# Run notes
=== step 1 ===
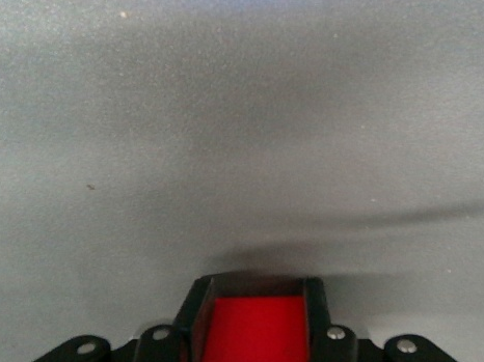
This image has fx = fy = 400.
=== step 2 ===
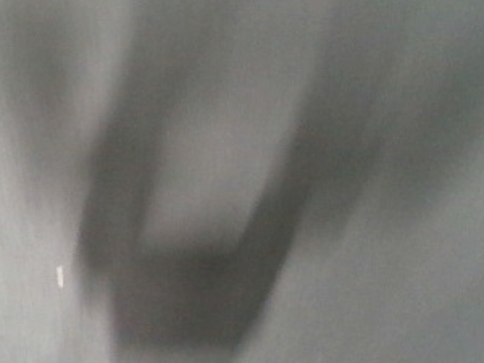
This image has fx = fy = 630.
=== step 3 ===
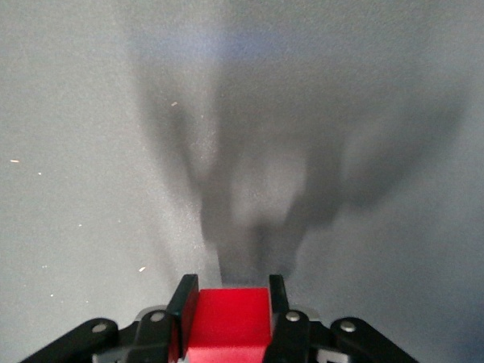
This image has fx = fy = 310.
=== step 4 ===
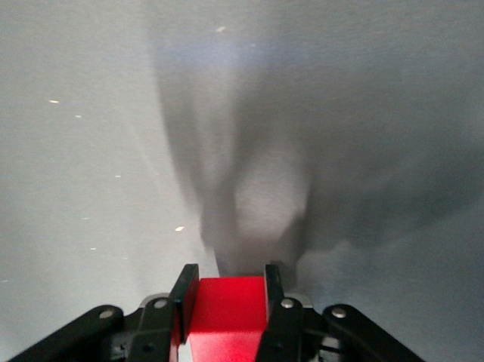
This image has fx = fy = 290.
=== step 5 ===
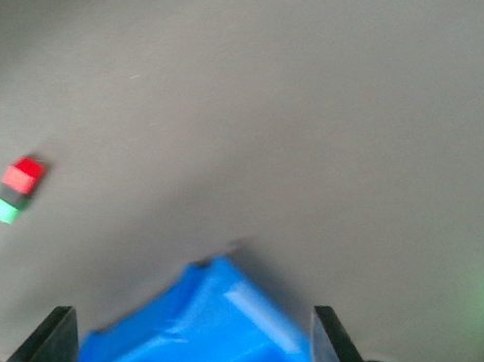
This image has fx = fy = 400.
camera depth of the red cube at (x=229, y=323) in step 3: 133mm
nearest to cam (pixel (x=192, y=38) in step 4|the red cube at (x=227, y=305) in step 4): pixel (x=192, y=38) in step 4
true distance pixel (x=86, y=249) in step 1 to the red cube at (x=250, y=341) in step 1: 69mm
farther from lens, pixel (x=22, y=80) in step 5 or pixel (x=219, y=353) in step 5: pixel (x=219, y=353) in step 5
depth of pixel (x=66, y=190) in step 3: 162mm
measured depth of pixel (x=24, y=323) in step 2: 172mm
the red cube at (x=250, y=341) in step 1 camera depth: 136mm
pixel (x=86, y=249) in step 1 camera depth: 154mm
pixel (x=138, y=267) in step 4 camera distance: 186mm
